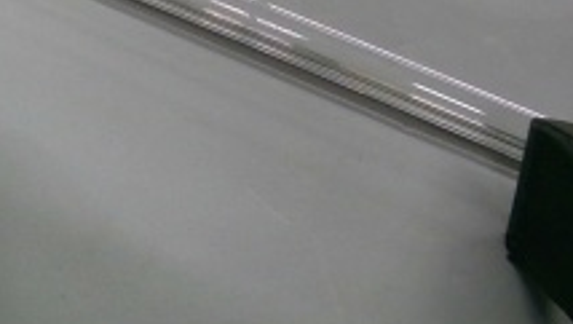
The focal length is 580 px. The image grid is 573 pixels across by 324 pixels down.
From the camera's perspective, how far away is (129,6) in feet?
0.501

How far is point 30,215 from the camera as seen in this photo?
0.436ft

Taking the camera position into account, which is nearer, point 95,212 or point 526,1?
point 95,212

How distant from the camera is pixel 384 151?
15.1 centimetres

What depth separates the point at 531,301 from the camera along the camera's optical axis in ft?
0.457

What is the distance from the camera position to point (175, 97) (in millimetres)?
147

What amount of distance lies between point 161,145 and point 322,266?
0.156 feet

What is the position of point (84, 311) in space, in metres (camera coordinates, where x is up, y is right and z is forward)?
(-0.034, -0.046, 0.129)

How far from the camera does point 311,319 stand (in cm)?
13.7

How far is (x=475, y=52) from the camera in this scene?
6.39 inches

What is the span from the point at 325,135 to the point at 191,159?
0.034 m

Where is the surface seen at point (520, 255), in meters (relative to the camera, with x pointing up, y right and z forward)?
(-0.017, 0.044, 0.124)

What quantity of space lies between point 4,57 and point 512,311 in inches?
5.43

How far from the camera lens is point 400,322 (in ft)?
0.460

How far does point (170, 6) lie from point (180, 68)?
0.060 ft

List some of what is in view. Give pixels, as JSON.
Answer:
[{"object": "clear lid", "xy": [212, 4]}]
